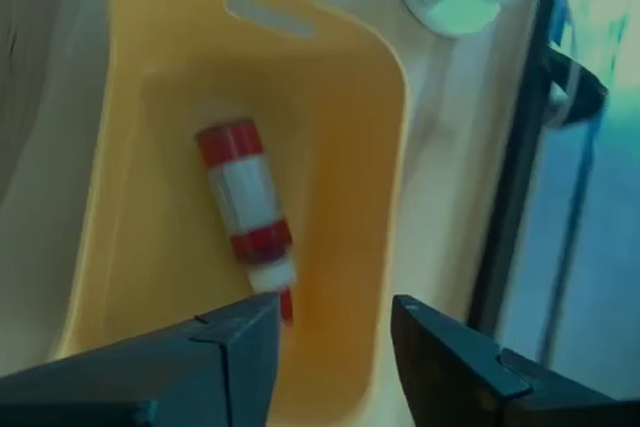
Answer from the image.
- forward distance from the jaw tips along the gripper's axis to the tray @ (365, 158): 14.3cm.
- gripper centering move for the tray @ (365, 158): 2.6cm to the right, 1.3cm up.
